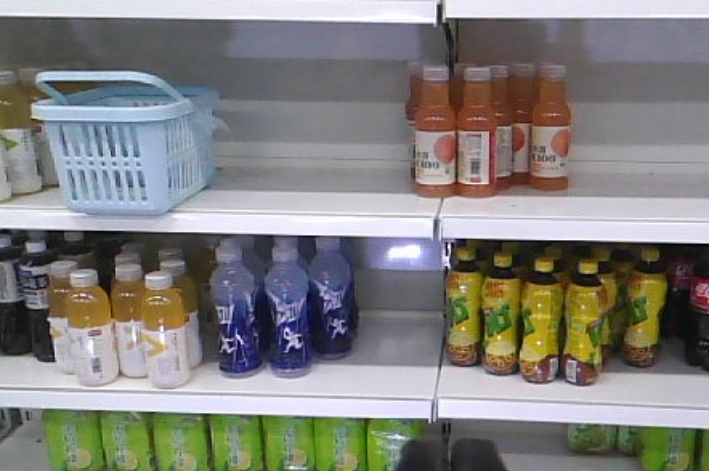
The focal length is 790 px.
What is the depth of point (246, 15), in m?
0.951
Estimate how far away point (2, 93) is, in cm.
109.0
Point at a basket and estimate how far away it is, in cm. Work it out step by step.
Pixel: (119, 151)
Endpoints: (46, 141), (214, 145)
Size in pixels = sqrt((214 - 46)^2 + (145 - 141)^2) = 168 px
Real size: about 21.5 cm
Depth = focal length * real size / size in pixels = 790 * 21.5 / 168 = 101.1 cm
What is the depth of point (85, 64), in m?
1.305
